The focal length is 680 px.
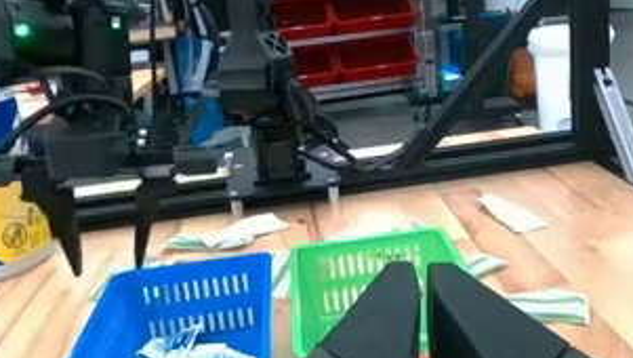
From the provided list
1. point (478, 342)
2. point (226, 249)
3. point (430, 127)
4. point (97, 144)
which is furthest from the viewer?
point (430, 127)

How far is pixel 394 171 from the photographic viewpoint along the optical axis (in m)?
0.76

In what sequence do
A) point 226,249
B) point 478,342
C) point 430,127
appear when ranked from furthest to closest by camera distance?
point 430,127
point 226,249
point 478,342

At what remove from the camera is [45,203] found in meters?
0.53

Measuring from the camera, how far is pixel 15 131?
0.50m

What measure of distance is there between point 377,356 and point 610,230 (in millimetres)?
577

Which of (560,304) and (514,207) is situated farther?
(514,207)

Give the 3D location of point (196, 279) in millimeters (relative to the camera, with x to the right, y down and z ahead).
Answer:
(-85, 72, 495)

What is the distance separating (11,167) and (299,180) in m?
0.32

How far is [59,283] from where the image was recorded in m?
0.63

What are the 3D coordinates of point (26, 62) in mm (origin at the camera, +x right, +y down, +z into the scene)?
(-192, -78, 466)

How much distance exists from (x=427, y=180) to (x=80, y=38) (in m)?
0.41

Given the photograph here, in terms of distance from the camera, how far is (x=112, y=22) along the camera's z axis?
516 mm

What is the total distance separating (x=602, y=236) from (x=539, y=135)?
0.24 meters

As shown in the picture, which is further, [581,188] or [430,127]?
[430,127]

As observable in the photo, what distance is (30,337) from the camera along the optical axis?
54.0 cm

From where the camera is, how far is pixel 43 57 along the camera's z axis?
1.559 feet

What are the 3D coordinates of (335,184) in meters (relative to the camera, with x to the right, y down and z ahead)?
(0.022, 0.006, 0.749)

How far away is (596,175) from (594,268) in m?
0.23

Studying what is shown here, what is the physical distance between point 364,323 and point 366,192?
0.68 metres

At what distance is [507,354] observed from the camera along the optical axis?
0.237 ft

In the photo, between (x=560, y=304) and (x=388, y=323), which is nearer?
(x=388, y=323)

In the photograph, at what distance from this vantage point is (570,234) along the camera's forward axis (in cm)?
59.0
